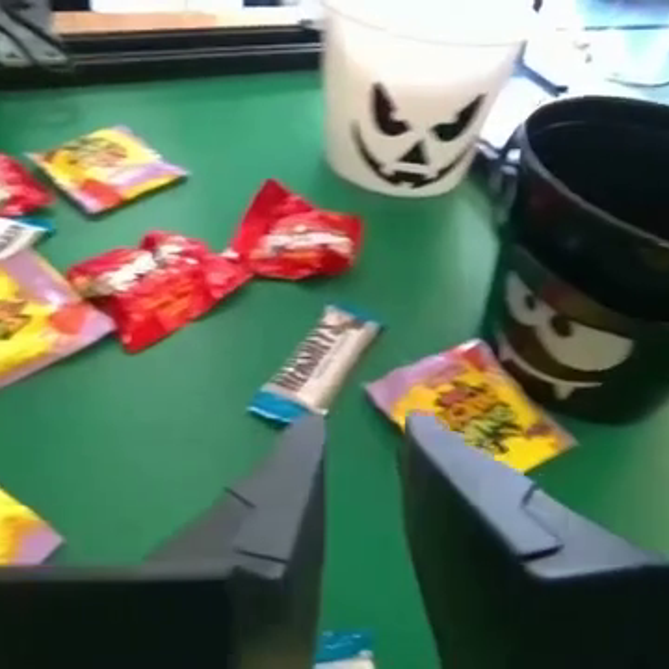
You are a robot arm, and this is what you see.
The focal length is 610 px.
<question>How far is the red packet @ (294, 242) displaced sideways from the gripper fingers?</question>
<answer>left: 0.022 m</answer>
<question>Operator check: the yellow packet @ (456, 387) left or right of TCP?</question>
<answer>right</answer>
<question>For the next grasp on the black bucket @ (666, 212), shift left or shift right?</question>
<answer>right</answer>
<question>The white bucket @ (419, 54), left or right of the fingertips, and how much?</question>
<answer>right: 0.052 m</answer>
<question>In the gripper's own coordinates, how far up or down is the black bucket @ (666, 212) from its approach axis?</question>
<answer>up: 0.003 m</answer>
<question>Would the red packet @ (294, 242) remain out ahead of the end effector after it moves 0.4 m forward? Answer yes or no.</question>
<answer>no</answer>
<question>How far should the fingers shift up or down, in the wrist frame, to be in line with the white bucket @ (419, 54)?</question>
<answer>up: 0.087 m</answer>
<question>Looking at this photo, what's the depth of the black bucket @ (666, 212)?</question>
<answer>0.337 m</answer>
